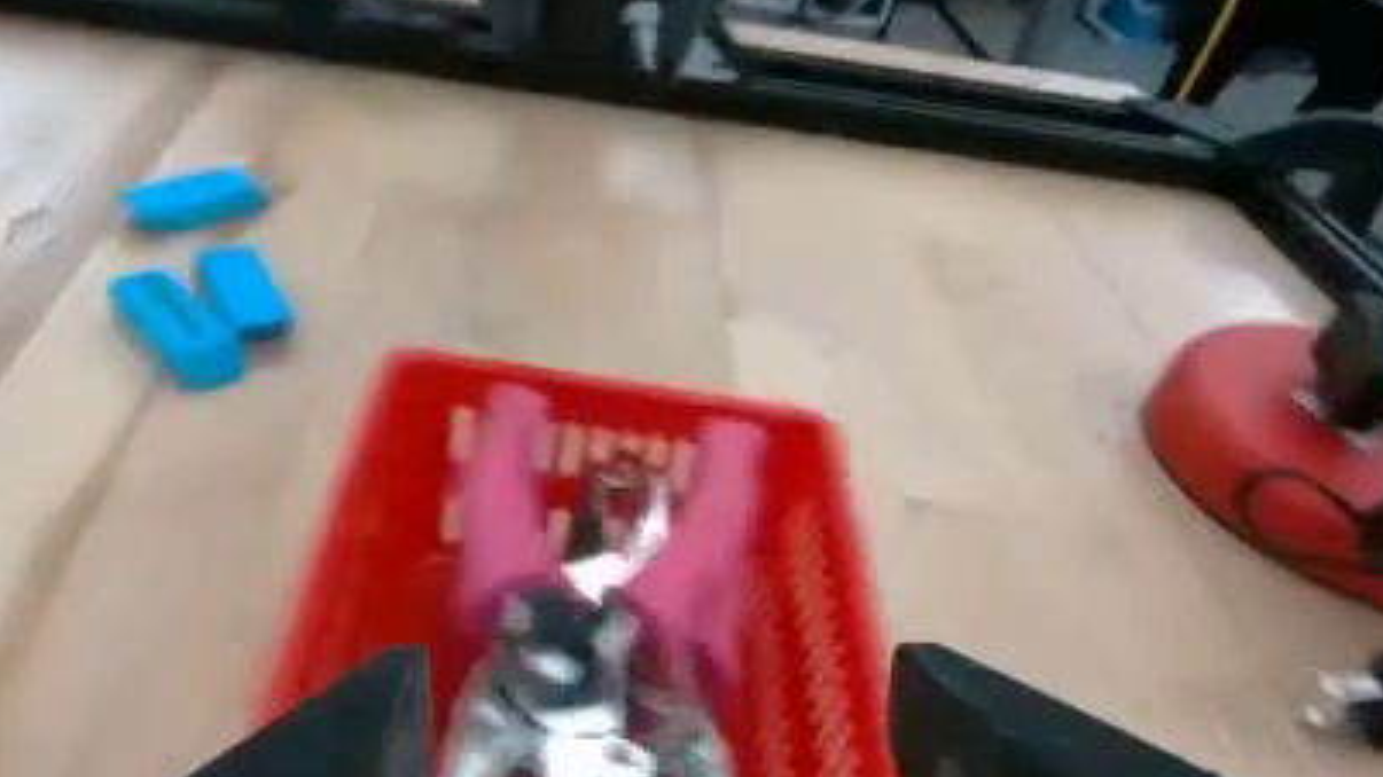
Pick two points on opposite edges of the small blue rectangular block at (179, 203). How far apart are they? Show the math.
True span ~ 5.1 cm
Edges: (131, 214), (262, 186)
Span in the image = sqrt((262 - 131)**2 + (214 - 186)**2) = 134 px
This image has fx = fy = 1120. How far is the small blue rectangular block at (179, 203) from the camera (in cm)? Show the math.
Depth = focal length * true span / span in the image = 1120 * 5.1 / 134 = 42.6 cm
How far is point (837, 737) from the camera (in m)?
0.210
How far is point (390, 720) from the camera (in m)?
0.087
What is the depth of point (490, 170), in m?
0.496
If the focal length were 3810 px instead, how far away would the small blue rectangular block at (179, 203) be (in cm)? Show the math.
Depth = focal length * true span / span in the image = 3810 * 5.1 / 134 = 145.0 cm
